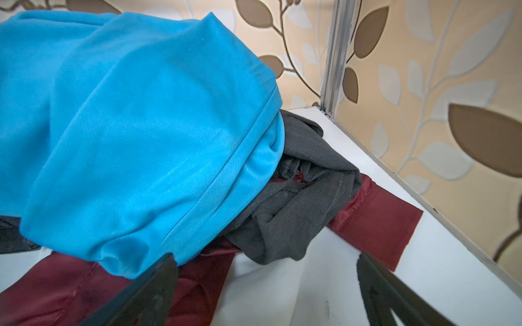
If the jaws kept going straight ahead, would they pass within 2 centimeters of the dark grey garment at pixel (297, 203)?
a) Yes
b) No
b) No
Would you say the cloth at pixel (378, 223) is left or right of the gripper?
a) right
b) left
a) right
Distance of the dark grey garment at pixel (297, 203) from the lens?
a) 50 centimeters
b) 11 centimeters
c) 18 centimeters
d) 30 centimeters
c) 18 centimeters
How much further along its pointing direction must the tool tip go to reach the level of the cloth at pixel (378, 223)?
a) 10 centimeters
b) 74 centimeters
c) 19 centimeters
d) 38 centimeters
a) 10 centimeters
